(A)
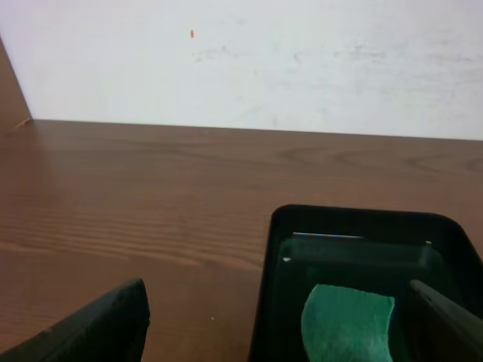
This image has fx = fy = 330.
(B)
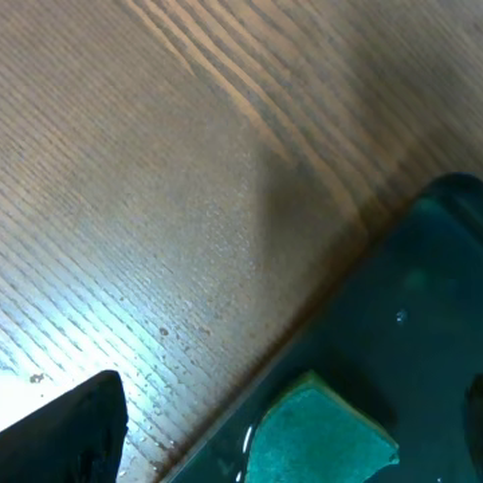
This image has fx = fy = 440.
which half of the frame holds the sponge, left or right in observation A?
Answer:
right
